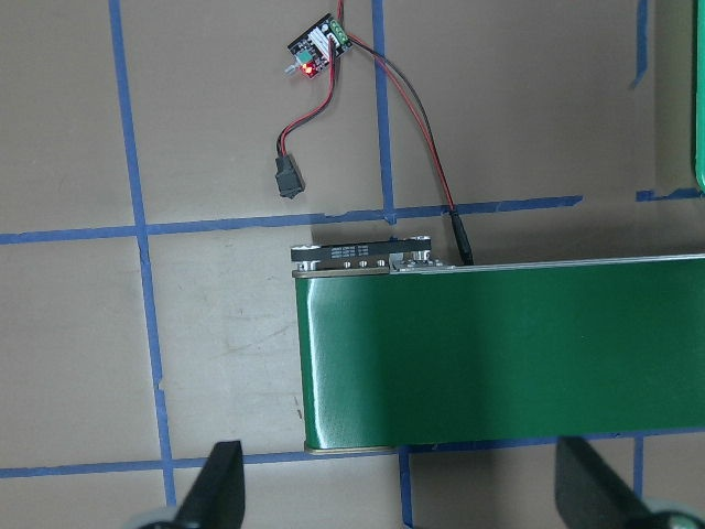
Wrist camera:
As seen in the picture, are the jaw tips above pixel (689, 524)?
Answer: Yes.
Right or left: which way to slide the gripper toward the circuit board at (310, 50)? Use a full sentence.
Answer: To line up with the circuit board at (310, 50), the gripper must shift left.
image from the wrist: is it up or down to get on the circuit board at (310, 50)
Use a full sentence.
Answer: To point right at the circuit board at (310, 50), the image-frame shift for the gripper is up.
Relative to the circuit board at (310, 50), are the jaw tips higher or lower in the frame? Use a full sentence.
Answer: In the frame, the jaw tips appear lower than the circuit board at (310, 50).
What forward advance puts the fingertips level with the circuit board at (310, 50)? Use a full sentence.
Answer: Looking down the gripper's axis, the fingertips are behind the circuit board at (310, 50) by 0.333 metres.
